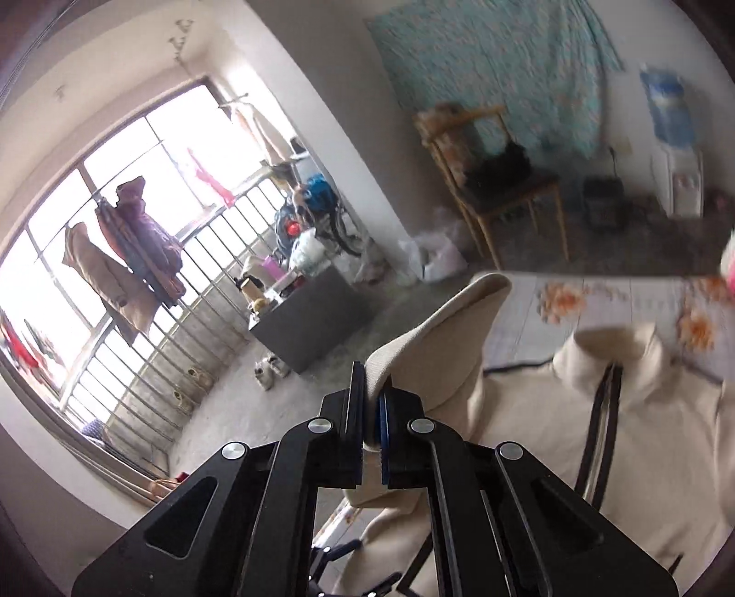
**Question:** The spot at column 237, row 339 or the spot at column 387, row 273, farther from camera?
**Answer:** spot at column 237, row 339

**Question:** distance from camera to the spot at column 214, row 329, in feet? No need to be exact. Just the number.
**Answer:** 7

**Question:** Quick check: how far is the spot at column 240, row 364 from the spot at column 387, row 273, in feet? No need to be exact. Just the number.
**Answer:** 4

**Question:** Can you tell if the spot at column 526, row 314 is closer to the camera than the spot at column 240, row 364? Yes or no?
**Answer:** yes

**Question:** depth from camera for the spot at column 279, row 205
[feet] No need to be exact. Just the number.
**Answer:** 8

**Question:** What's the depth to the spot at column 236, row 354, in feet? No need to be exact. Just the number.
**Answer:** 7

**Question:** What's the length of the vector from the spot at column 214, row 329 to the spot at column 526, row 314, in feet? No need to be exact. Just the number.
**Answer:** 8

